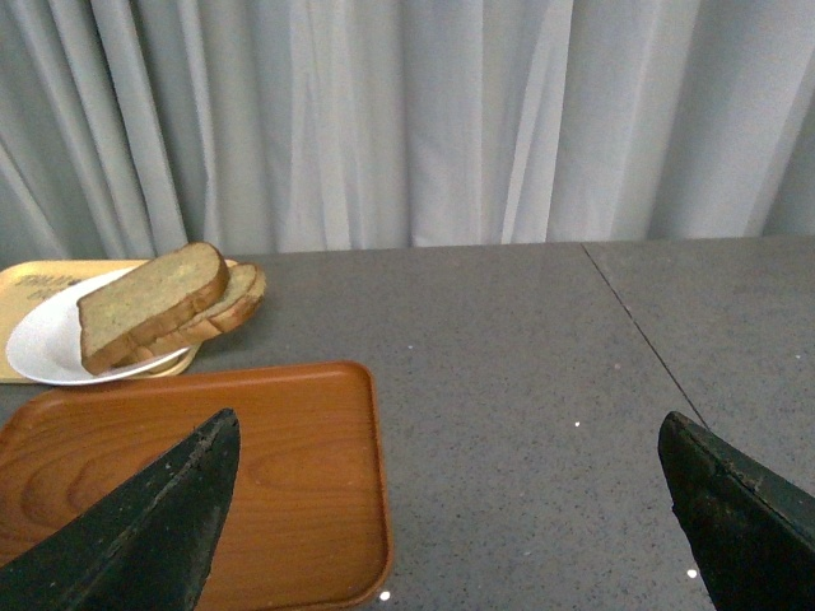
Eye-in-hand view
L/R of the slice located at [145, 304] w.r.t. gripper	Left
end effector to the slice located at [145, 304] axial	32.6 cm
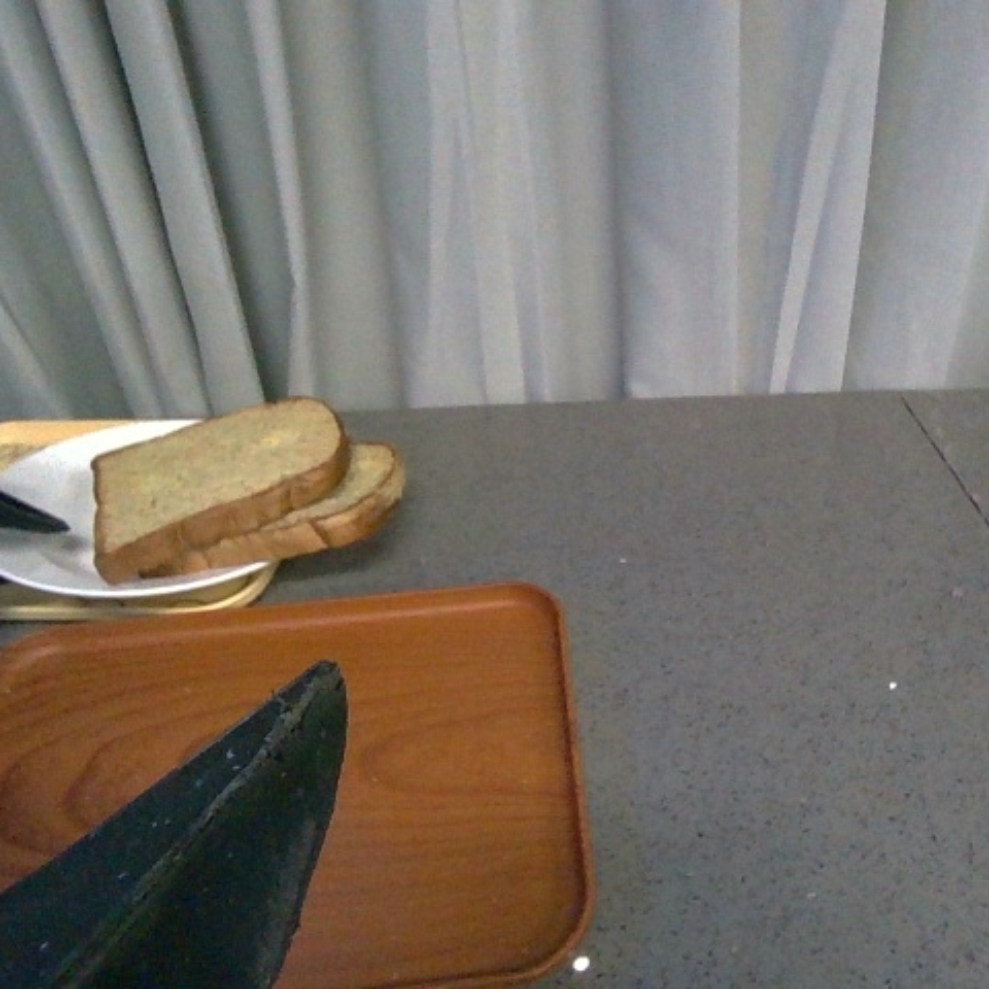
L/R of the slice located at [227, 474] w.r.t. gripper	Left
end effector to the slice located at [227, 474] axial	33.9 cm
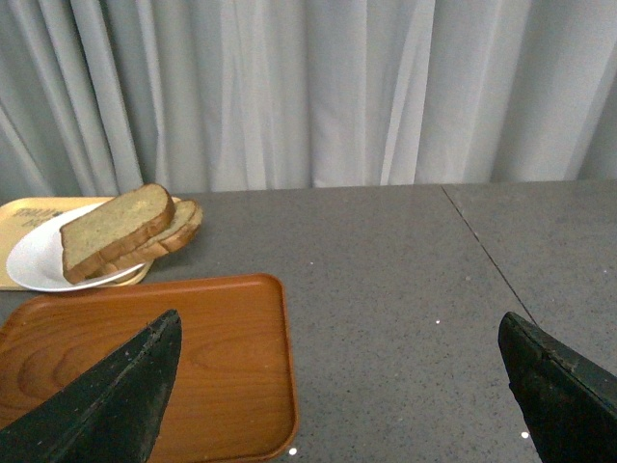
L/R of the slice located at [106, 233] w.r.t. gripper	Left
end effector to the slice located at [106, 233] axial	32.5 cm
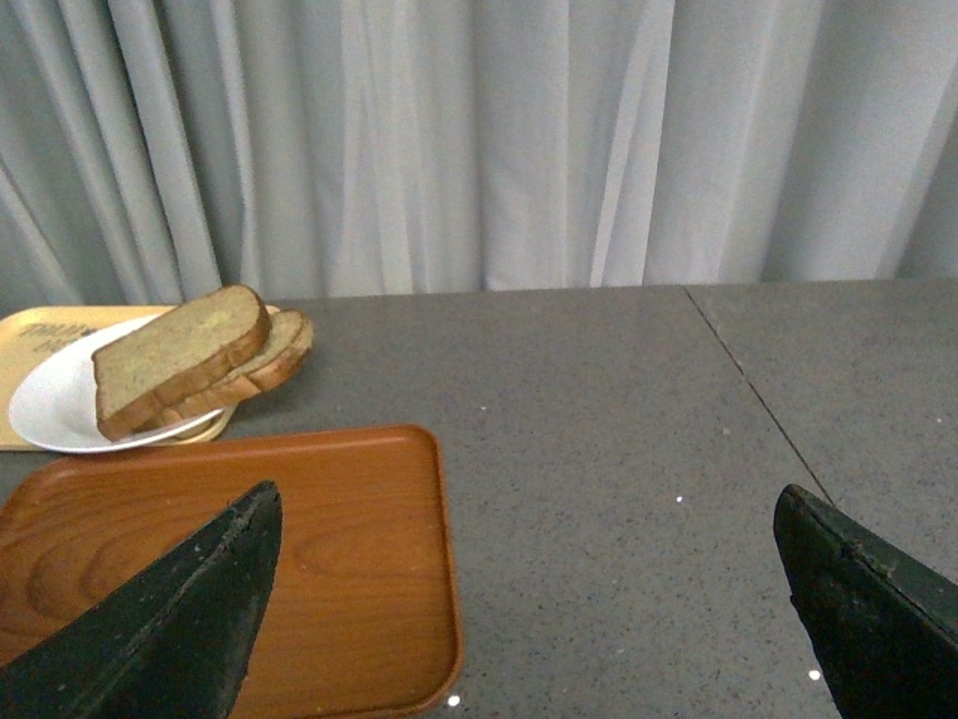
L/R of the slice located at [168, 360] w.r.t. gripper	Left
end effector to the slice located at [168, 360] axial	32.8 cm
